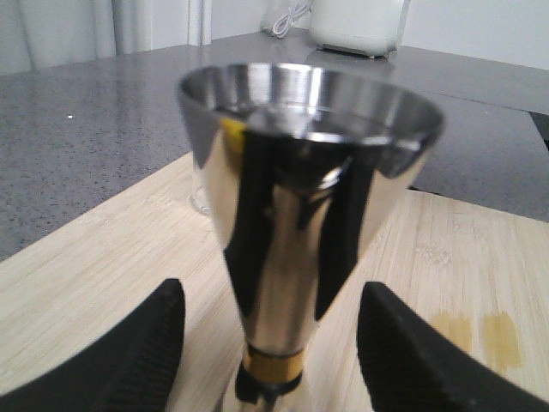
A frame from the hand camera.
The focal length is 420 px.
Measure how far the jigger at (307, 152) sits above or below the gripper's centerline in the wrist view. [cm]
=> Up: 5.6 centimetres
left/right distance from the fingertips to the jigger at (307, 152)
[cm]
=> Right: 0.4 centimetres
